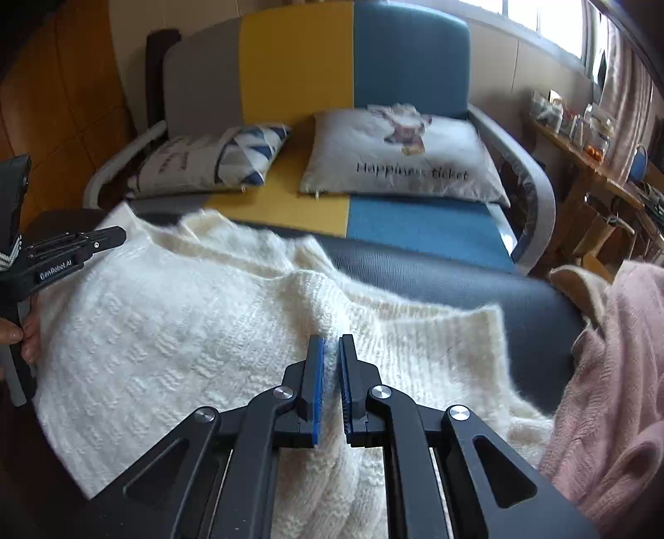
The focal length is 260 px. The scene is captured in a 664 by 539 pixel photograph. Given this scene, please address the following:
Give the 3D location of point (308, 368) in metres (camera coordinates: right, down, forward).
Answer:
(-0.007, 0.035, 0.092)

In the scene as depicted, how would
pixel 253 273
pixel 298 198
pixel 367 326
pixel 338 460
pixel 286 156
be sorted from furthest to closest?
pixel 286 156, pixel 298 198, pixel 253 273, pixel 367 326, pixel 338 460

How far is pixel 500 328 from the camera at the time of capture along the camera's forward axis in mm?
128

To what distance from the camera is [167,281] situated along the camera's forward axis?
6.62 inches

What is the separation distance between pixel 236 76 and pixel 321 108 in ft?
1.07

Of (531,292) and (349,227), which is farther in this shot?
(349,227)

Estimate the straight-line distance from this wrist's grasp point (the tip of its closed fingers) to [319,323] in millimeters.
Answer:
14

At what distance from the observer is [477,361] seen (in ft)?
0.41

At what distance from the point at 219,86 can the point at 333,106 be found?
41.9 centimetres

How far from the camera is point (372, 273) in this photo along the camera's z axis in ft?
0.68

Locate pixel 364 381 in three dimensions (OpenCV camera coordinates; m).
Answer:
(0.014, 0.039, 0.088)

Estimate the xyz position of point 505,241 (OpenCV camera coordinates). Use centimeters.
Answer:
(41.5, -8.0, 48.4)

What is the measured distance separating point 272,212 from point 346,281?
0.43m

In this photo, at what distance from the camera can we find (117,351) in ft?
0.41

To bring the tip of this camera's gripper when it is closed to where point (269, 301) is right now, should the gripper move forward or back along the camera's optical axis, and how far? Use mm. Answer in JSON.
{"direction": "forward", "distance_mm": 32}

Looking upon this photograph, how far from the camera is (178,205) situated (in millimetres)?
620

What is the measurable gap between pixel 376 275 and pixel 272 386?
0.404 feet

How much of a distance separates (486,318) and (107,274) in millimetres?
296

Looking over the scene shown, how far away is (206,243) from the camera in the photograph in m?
0.21

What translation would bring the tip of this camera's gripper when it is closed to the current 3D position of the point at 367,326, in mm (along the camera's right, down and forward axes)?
(23, -6, 21)

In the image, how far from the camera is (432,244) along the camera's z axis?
483 millimetres

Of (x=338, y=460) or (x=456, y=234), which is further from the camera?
(x=456, y=234)

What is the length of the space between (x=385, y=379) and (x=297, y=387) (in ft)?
0.20

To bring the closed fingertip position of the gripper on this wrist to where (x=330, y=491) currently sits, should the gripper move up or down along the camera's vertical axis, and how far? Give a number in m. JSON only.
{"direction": "down", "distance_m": 0.063}

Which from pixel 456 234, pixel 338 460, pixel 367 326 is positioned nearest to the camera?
pixel 338 460

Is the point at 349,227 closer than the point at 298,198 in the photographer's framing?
Yes

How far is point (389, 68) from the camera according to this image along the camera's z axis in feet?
1.85
